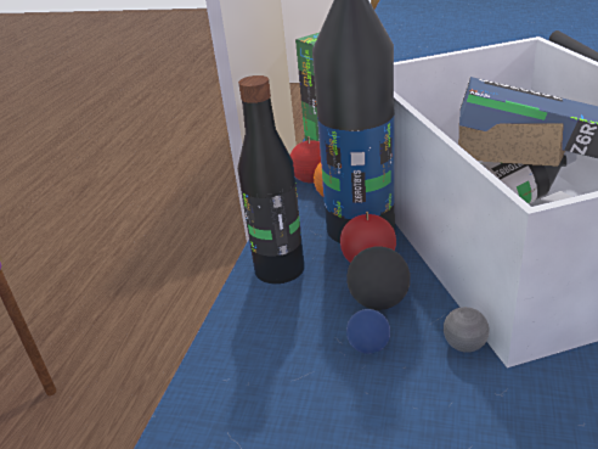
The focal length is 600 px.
The camera sees the bottle at column 268, row 189 at a depth of sixty-three centimetres.
Given pixel column 492, row 164 and pixel column 100, row 308, the farther one from the lens is pixel column 100, row 308.
From the camera, pixel column 73, row 424 is more distant than the ball at column 466, row 329 by one hundred six centimetres.
The distance between the camera and pixel column 336, row 202 comes out to seventy-two centimetres.
The picture puts pixel column 424, row 39 at a depth of one hundred forty-one centimetres.
Judging by eye, pixel column 360, row 325 is fifty-seven centimetres from the camera.
The range from the camera to pixel column 430, row 447 is fifty centimetres.
The bottle at column 268, row 189 lies at a distance from pixel column 492, row 164 of about twenty-seven centimetres.
